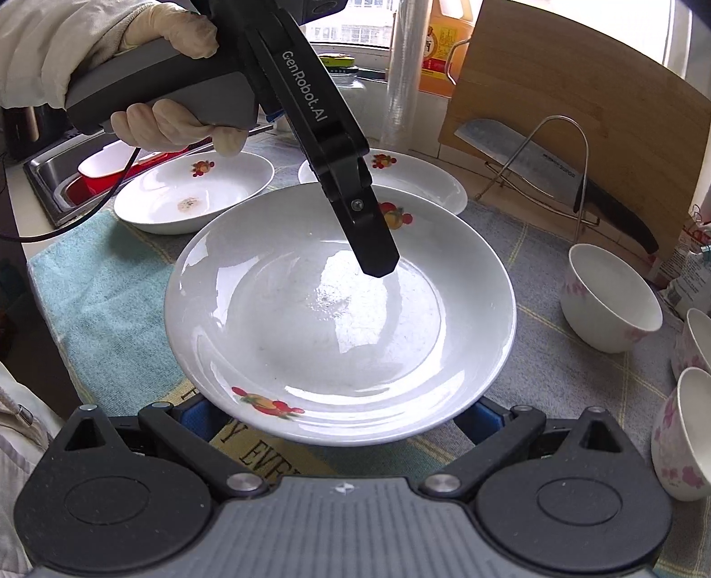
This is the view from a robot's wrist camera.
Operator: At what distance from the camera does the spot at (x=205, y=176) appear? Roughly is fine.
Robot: about 15 inches
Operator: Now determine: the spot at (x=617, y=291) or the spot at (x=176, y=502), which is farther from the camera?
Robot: the spot at (x=617, y=291)
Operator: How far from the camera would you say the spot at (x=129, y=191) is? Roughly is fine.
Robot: about 12 inches
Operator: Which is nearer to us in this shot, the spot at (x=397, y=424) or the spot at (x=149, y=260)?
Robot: the spot at (x=397, y=424)
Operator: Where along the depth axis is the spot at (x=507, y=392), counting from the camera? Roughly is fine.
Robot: about 8 inches
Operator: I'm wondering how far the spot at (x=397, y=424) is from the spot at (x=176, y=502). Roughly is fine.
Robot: about 3 inches
